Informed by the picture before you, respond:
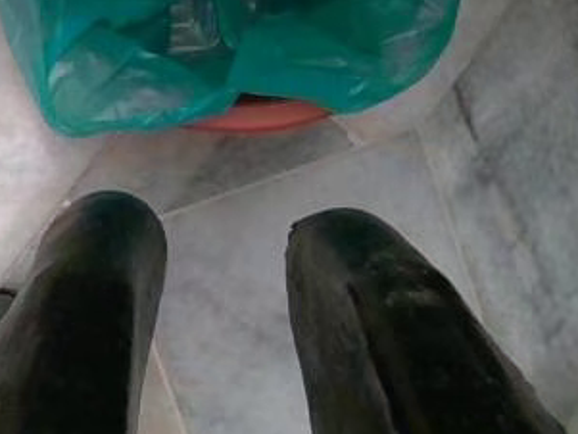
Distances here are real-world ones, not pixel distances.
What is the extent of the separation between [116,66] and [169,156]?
27.1 centimetres

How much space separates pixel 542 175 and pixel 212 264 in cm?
31.4

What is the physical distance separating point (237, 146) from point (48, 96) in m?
0.321

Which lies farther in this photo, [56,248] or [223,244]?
[223,244]

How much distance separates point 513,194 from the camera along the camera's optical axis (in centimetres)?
73.9

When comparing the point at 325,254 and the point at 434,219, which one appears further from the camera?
the point at 434,219

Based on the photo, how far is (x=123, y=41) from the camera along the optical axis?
0.389m

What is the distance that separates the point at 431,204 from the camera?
716 mm

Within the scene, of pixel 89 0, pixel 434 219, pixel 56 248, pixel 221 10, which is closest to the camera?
pixel 56 248

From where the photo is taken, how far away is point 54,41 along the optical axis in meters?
0.357

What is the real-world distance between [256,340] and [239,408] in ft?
0.194

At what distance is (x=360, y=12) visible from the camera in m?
0.465

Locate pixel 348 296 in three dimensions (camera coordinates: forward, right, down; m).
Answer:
(0.076, 0.005, 0.008)

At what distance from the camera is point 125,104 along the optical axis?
0.368 meters

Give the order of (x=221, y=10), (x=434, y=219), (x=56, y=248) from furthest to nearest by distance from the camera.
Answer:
(x=434, y=219) → (x=221, y=10) → (x=56, y=248)

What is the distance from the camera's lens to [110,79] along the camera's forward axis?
1.215ft

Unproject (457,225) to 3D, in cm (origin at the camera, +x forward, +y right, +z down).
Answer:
(72.4, 14.7, 0.7)

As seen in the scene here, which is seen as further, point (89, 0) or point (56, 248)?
point (89, 0)

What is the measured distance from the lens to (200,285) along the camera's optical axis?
657 millimetres

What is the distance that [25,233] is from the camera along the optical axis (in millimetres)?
616

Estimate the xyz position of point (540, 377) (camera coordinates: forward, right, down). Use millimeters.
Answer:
(753, 223, 145)

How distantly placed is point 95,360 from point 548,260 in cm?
73.3

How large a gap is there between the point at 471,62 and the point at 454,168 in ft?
0.314
